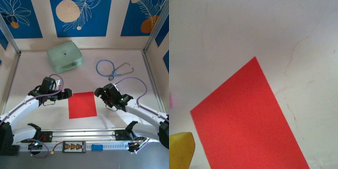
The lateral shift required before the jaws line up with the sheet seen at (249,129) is 0.028 m to the left.
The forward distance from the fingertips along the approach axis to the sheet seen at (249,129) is 0.097 m.
